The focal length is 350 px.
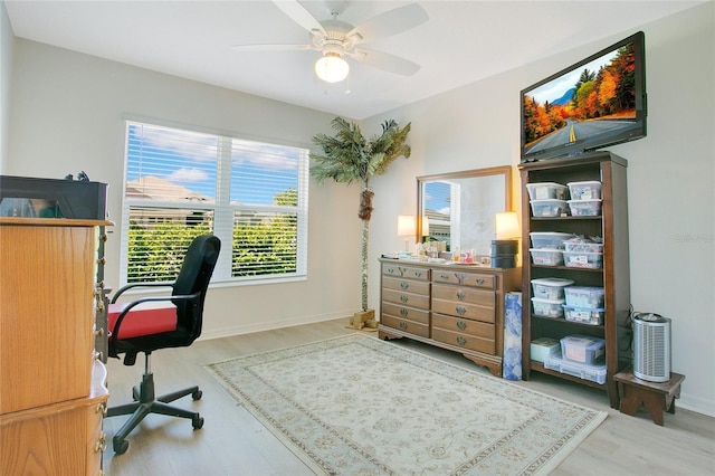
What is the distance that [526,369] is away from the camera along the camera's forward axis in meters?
2.77

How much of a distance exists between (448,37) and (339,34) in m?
1.05

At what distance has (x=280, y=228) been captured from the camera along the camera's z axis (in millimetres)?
4359

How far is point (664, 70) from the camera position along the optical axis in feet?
8.12

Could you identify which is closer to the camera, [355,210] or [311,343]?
[311,343]

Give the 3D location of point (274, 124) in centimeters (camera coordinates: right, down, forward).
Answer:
(-100, -137, 423)

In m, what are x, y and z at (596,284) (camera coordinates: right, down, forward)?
(1.89, 0.37, 2.78)

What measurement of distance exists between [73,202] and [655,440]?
2861mm

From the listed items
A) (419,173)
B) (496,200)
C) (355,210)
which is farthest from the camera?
(355,210)

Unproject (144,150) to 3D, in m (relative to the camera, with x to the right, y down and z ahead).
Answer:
(-2.11, -0.87, 3.47)

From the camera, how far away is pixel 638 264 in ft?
8.46

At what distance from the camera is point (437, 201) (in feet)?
13.0

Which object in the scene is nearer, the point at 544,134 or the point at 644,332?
the point at 644,332

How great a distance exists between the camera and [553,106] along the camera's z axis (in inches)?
107

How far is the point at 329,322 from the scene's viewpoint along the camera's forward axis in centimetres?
456

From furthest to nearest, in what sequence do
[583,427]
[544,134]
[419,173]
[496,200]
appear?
1. [419,173]
2. [496,200]
3. [544,134]
4. [583,427]

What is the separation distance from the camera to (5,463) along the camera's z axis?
0.73 m

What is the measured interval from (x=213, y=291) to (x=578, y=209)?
350 centimetres

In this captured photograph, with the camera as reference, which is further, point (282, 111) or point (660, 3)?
point (282, 111)

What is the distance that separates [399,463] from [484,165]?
2.80 m

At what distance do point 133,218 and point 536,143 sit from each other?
3731 millimetres

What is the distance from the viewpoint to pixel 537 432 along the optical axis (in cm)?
201

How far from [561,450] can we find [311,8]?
3.09 metres
